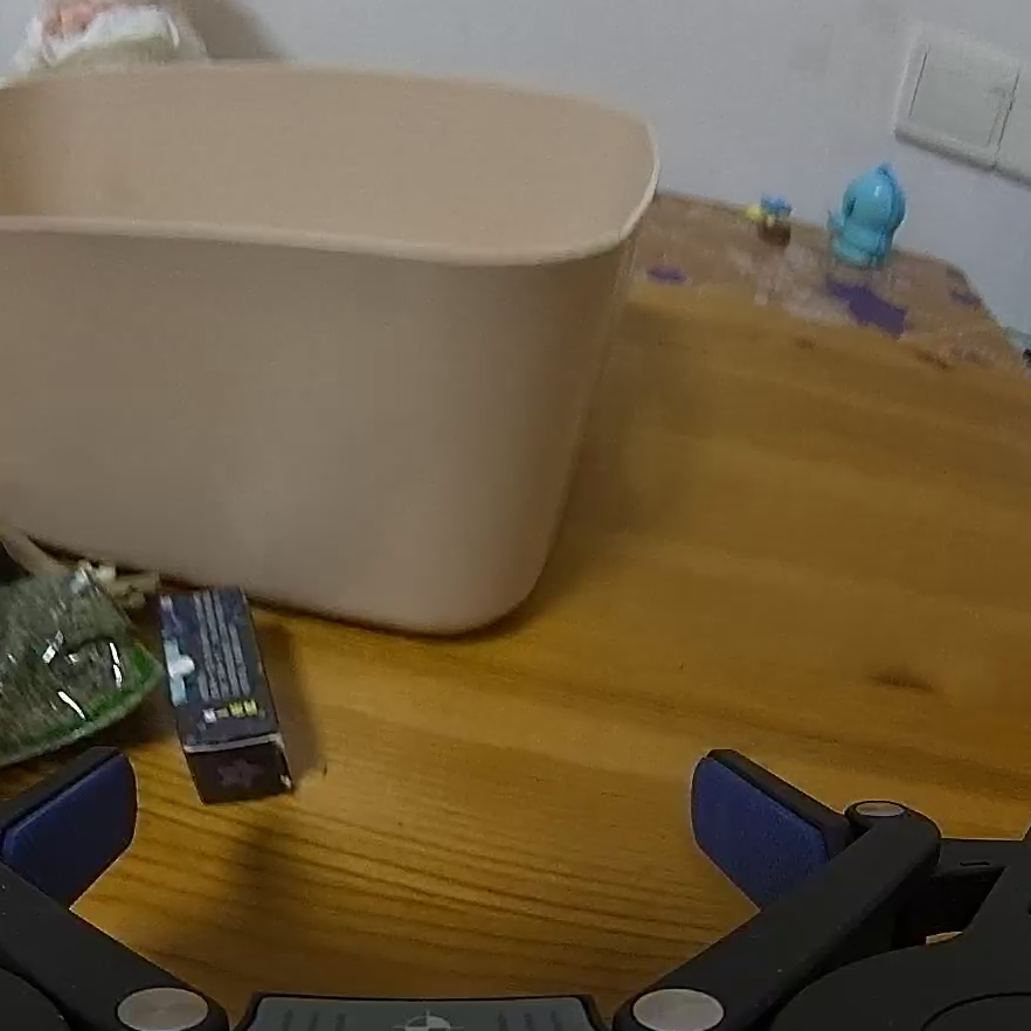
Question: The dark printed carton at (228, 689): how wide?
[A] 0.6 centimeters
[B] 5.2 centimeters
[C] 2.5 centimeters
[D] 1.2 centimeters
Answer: [C] 2.5 centimeters

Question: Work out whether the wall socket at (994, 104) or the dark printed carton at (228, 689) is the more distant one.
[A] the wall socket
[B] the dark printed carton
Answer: [A] the wall socket

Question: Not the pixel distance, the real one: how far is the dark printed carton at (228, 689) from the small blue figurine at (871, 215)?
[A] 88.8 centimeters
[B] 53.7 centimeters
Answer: [B] 53.7 centimeters

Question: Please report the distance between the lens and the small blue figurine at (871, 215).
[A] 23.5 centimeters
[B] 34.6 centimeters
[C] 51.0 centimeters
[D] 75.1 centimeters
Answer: [C] 51.0 centimeters

